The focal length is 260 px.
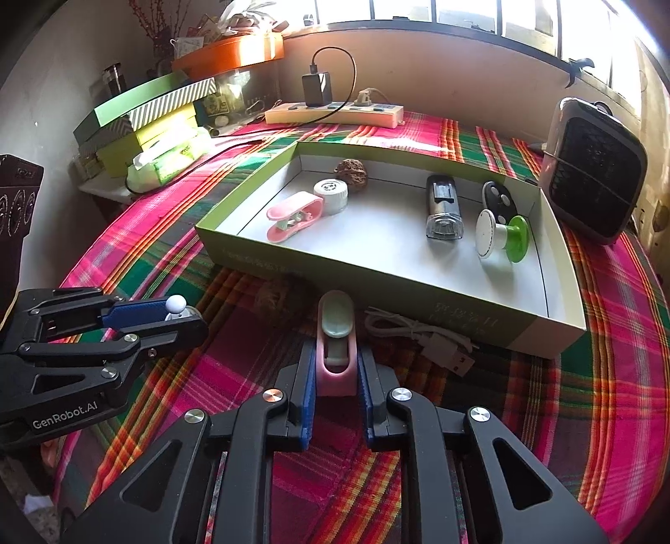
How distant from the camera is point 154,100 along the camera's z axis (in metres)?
0.268

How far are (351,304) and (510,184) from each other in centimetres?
18.0

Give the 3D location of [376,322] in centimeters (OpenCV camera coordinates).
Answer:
(2.3, 2.2, 13.6)

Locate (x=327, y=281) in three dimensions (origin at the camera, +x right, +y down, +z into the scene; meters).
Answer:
(-0.003, 0.000, 0.132)

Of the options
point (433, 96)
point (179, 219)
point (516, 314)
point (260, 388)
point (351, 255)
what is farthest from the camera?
point (433, 96)

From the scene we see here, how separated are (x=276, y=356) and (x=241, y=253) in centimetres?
6.4

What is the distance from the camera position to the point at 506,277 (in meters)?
0.148

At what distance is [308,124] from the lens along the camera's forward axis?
15.31 inches

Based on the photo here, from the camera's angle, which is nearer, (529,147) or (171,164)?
(171,164)

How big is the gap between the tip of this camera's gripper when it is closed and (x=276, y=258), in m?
0.058

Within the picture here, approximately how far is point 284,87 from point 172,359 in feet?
2.229

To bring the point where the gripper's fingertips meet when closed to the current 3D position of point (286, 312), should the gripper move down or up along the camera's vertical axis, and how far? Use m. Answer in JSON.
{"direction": "up", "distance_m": 0.021}

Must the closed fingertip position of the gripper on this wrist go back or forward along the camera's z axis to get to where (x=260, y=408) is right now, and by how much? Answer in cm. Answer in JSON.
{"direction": "back", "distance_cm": 5.7}

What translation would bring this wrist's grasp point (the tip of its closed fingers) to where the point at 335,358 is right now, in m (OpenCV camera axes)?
(0.000, -0.003, -0.022)

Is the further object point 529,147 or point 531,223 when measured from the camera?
point 529,147

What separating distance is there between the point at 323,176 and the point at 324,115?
0.731 feet

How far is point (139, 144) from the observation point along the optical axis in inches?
12.17

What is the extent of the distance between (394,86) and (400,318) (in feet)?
1.835

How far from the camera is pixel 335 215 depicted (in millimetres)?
201

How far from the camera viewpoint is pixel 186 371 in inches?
5.00

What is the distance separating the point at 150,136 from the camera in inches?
12.59

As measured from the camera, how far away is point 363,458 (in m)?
0.095

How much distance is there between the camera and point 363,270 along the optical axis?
116 mm

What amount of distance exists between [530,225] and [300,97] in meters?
0.618

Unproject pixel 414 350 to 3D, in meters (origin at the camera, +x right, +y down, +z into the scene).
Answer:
(0.042, 0.036, 0.126)

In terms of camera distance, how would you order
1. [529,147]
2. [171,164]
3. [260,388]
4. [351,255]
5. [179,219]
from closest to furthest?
1. [260,388]
2. [351,255]
3. [179,219]
4. [171,164]
5. [529,147]
